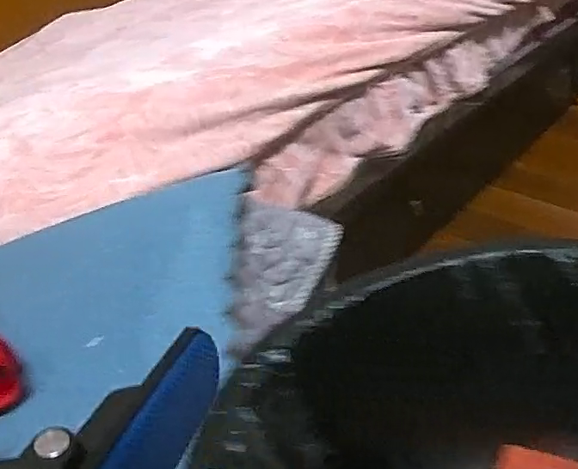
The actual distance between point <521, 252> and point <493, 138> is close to 931 millimetres.
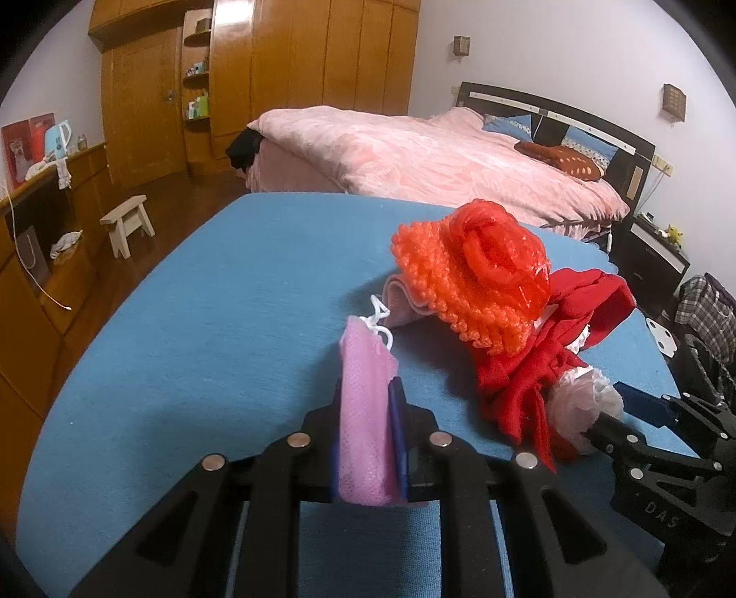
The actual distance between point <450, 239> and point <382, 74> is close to 3494 millimetres.
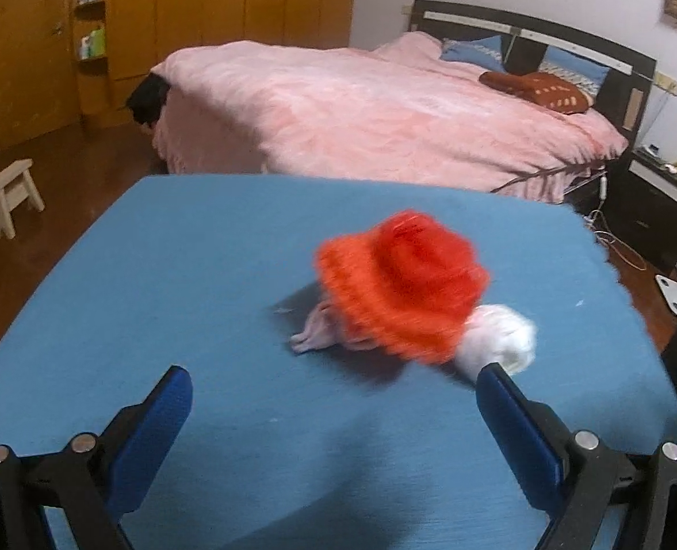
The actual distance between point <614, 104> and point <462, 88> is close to 1169 millimetres.
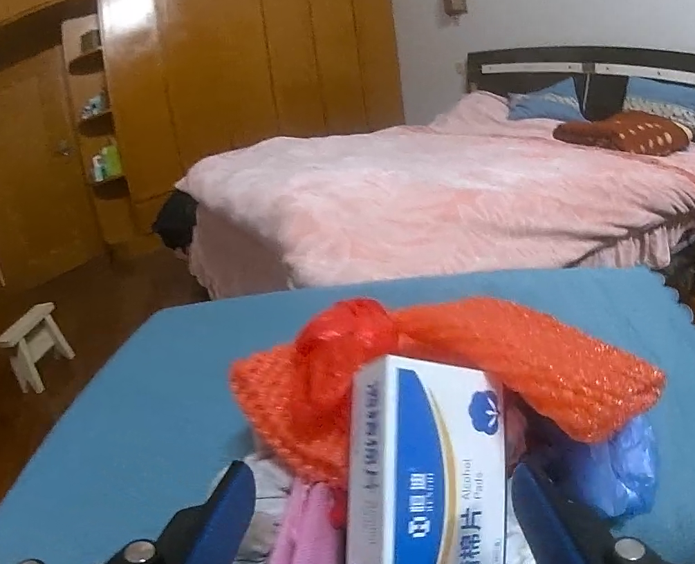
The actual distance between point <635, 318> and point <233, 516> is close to 383 millimetres.
